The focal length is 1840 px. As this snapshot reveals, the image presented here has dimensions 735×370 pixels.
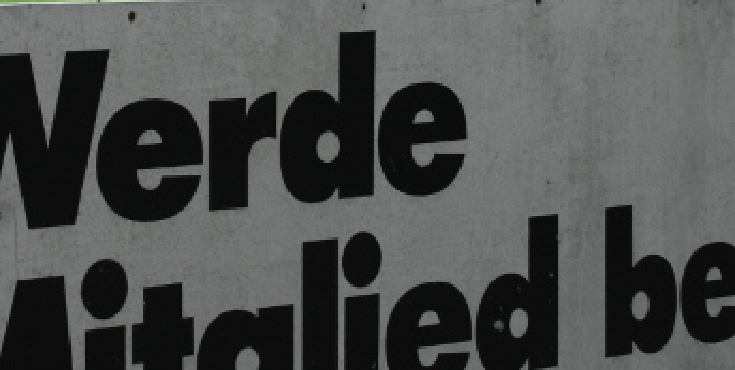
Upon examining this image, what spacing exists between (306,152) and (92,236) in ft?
1.59

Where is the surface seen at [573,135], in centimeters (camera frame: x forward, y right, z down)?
(394, 44, -10)

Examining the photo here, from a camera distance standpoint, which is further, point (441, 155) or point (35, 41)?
point (441, 155)

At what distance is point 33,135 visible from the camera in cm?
320

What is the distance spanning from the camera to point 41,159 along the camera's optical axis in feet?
10.6

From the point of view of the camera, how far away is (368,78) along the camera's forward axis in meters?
3.64

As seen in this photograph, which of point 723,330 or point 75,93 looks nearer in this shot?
point 75,93

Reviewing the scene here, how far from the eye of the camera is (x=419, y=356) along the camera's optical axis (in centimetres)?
380

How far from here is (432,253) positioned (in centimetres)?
378

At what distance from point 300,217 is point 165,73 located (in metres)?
0.41

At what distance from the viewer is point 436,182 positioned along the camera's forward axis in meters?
3.77

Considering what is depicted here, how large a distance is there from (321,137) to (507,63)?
0.49 meters

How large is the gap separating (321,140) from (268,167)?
0.43 ft

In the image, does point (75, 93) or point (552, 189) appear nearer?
point (75, 93)

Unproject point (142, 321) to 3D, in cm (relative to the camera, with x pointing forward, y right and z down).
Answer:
(339, -42, 25)

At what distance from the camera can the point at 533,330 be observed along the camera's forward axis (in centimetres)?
395

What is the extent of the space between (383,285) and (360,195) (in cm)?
20

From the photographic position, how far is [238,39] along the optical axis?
3.45m

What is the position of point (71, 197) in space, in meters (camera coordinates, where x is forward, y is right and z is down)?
(3.28, -0.53, 0.02)

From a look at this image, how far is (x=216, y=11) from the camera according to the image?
341cm

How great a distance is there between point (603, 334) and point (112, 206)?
1256mm
